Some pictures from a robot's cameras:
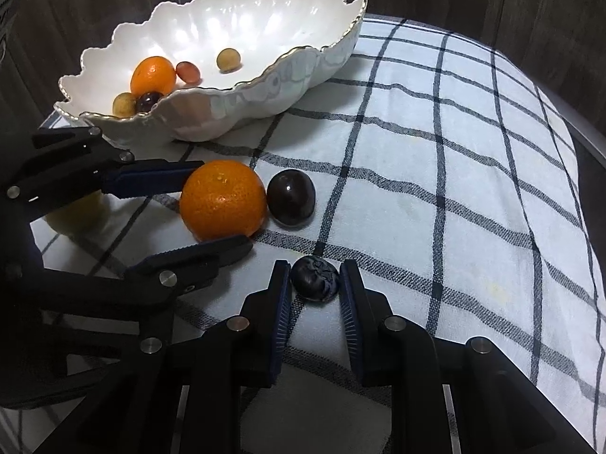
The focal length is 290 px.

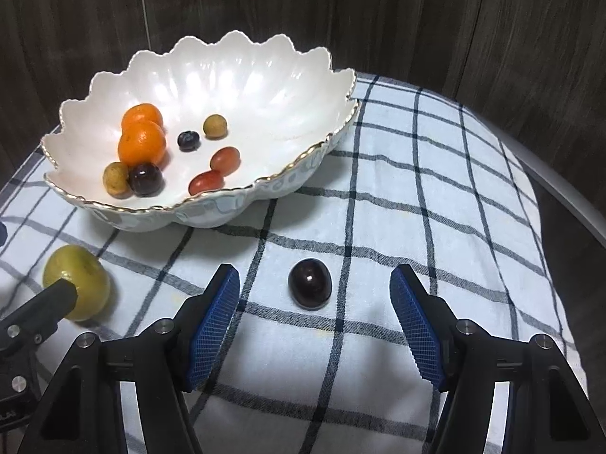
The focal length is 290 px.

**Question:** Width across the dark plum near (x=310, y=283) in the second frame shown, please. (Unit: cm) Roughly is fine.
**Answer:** 2 centimeters

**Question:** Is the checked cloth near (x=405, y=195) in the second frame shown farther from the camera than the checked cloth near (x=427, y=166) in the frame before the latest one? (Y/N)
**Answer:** Y

